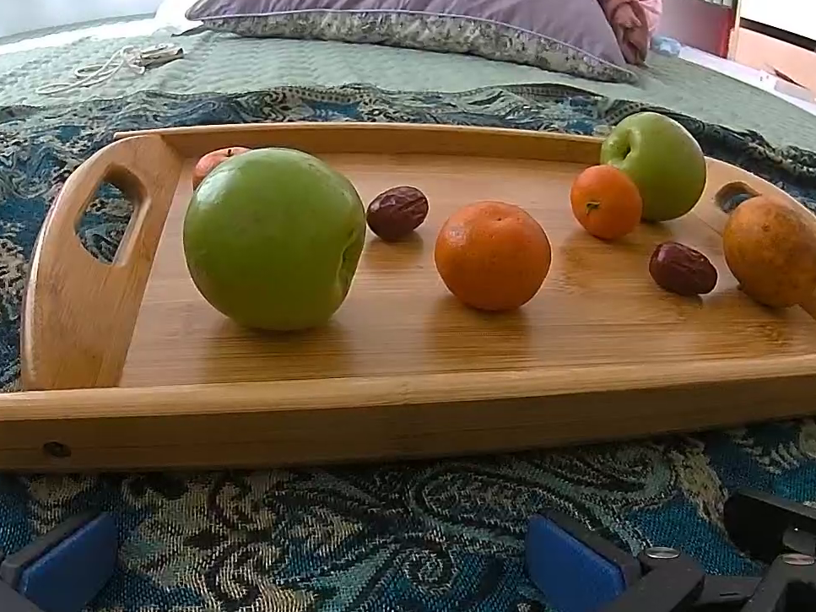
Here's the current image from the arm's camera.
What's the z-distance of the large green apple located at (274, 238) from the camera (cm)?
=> 17.9
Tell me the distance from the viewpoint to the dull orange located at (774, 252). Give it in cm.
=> 21.3
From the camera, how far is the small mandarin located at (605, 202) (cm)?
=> 26.0
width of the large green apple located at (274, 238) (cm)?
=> 5.6
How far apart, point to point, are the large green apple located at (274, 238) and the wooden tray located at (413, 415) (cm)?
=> 6.6
